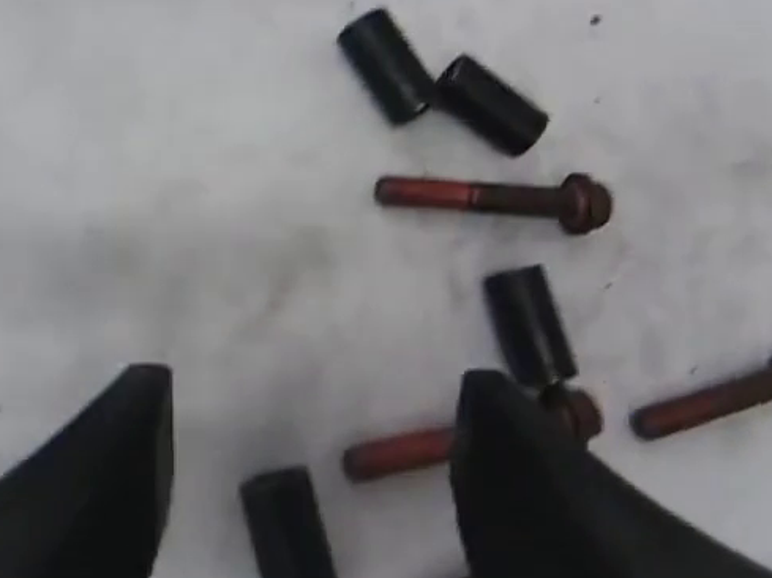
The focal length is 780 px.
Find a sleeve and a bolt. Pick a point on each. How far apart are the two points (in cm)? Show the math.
Sleeve: pixel (291, 547), depth ≈ 18.7 cm
Bolt: pixel (496, 201), depth ≈ 23.7 cm
Offset in the image plane ≈ 10.4 cm
Depth offset = 23.7 - 18.7 = 5.0 cm
Total distance = √(offset in the image plane² + depth offset²) = √(10.4² + 5.0²) = 11.5 cm
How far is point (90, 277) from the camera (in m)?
0.202
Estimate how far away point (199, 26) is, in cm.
23.1
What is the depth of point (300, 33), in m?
0.241
